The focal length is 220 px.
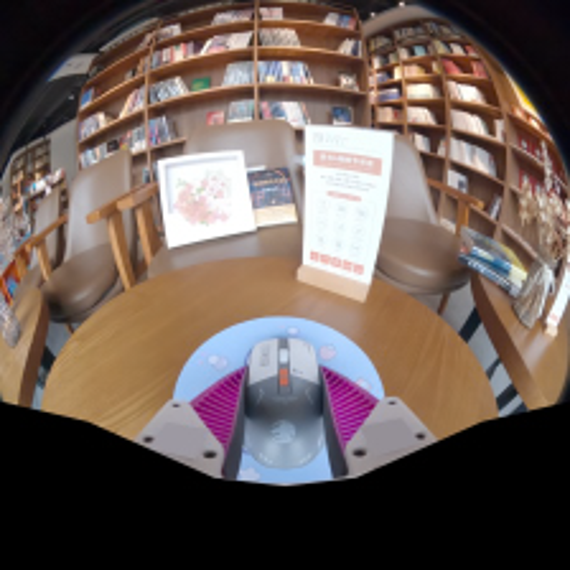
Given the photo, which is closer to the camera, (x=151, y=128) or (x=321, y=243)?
(x=321, y=243)

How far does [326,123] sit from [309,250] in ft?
6.08

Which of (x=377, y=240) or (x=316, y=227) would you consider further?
(x=316, y=227)

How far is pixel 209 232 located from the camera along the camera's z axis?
642 mm

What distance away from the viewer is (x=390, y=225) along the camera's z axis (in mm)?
789

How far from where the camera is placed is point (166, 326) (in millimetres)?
254

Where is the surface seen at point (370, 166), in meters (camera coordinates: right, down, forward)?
(0.092, -0.126, 0.203)

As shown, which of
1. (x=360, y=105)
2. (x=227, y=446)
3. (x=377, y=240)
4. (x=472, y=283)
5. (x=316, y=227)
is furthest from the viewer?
(x=360, y=105)

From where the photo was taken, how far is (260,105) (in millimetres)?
1211

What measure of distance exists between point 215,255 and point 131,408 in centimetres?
46.1

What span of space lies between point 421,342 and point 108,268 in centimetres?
83.8

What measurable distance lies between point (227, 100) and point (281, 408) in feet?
6.71

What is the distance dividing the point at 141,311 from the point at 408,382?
0.35 m

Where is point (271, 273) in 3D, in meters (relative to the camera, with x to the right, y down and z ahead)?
(-0.022, -0.016, 0.345)

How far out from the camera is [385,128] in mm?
2556

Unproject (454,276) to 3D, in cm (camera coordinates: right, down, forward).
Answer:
(51.3, -2.4, 53.0)

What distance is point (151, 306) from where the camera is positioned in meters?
0.28

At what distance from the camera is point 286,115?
1279mm

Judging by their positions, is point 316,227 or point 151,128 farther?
point 151,128

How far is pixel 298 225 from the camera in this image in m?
0.72

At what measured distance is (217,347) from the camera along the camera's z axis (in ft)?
0.76

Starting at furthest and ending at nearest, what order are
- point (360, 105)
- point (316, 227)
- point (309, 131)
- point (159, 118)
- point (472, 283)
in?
point (360, 105), point (159, 118), point (472, 283), point (316, 227), point (309, 131)
